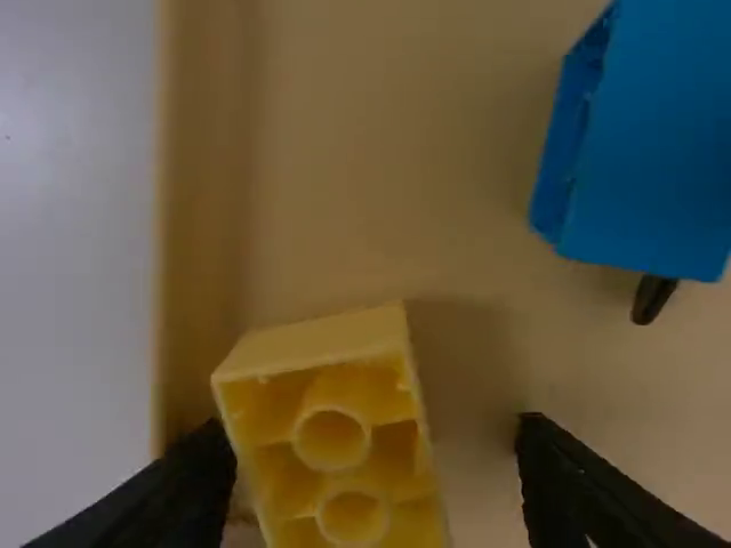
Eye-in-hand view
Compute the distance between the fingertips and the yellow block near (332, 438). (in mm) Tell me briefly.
It's 20 mm.
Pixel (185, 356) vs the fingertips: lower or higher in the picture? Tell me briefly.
Pixel (185, 356) is higher in the picture.
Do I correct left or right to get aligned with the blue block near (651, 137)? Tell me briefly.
Should be right.
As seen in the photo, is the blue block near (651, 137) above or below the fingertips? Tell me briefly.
In the photo, the blue block near (651, 137) is above the fingertips.
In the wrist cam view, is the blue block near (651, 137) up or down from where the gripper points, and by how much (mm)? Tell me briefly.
64 mm up.
